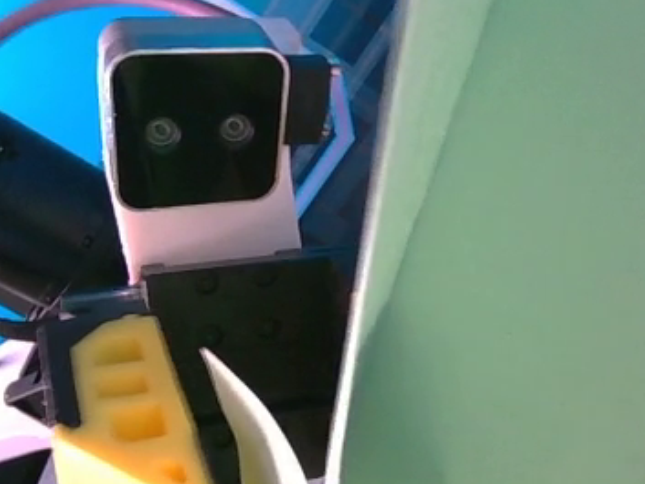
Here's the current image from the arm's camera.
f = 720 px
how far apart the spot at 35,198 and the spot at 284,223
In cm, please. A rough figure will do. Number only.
10

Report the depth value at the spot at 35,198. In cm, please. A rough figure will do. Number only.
24

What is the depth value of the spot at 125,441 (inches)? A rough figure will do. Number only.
5

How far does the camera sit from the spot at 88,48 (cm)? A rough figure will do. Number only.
61

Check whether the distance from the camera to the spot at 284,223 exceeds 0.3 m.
No.

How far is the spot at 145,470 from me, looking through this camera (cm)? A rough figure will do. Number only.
13

